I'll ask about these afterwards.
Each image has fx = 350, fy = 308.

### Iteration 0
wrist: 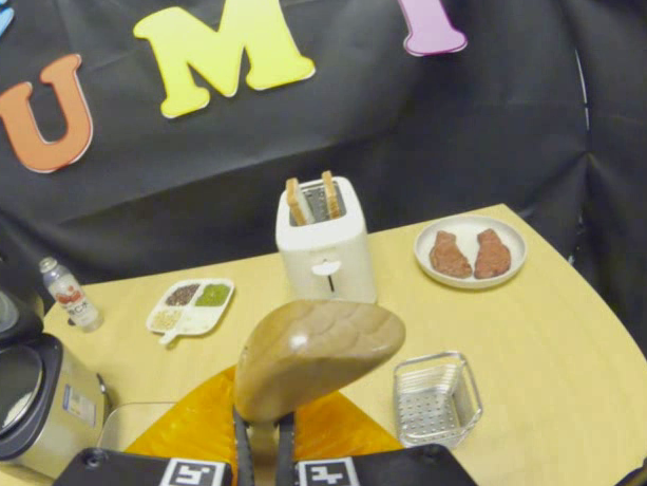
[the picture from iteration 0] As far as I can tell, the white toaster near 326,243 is 45 centimeters from the camera.
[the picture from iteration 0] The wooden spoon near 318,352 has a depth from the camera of 7 centimeters.

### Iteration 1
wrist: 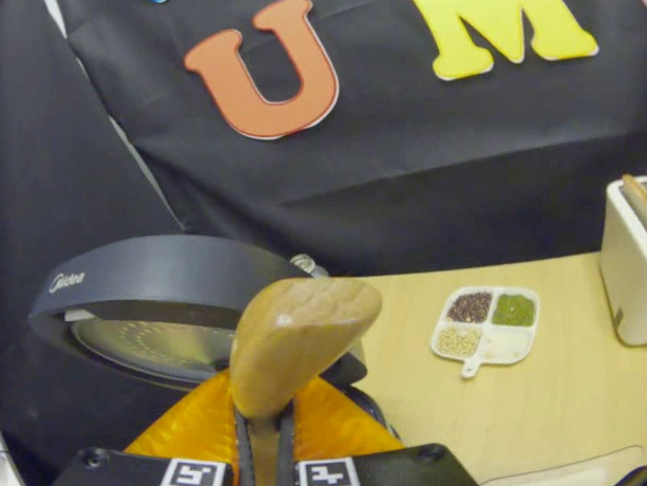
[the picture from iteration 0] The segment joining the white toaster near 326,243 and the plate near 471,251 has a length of 30 centimeters.
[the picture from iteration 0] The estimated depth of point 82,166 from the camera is 68 centimeters.
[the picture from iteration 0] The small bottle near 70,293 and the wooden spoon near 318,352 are 69 centimeters apart.
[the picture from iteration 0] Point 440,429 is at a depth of 30 centimeters.
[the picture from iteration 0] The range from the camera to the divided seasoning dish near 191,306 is 61 centimeters.
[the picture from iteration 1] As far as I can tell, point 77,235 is 68 centimeters from the camera.
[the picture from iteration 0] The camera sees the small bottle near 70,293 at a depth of 53 centimeters.
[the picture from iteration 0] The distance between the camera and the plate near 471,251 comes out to 58 centimeters.
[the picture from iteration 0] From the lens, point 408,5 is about 59 centimeters away.
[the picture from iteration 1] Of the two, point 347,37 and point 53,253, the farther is point 53,253.
